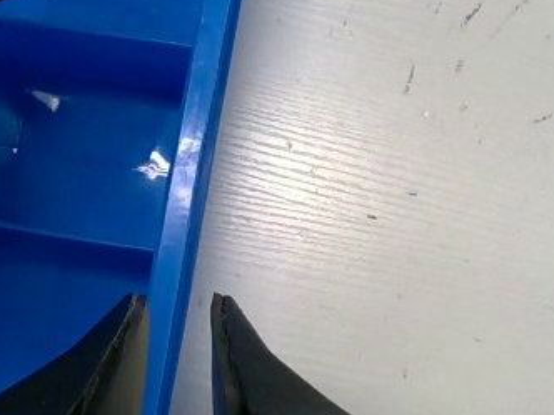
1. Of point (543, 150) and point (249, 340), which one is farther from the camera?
point (543, 150)
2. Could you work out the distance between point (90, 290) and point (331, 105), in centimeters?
14.5
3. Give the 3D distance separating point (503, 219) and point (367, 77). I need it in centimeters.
9.2
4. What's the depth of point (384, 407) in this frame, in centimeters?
30.5
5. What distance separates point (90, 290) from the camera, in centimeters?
30.2
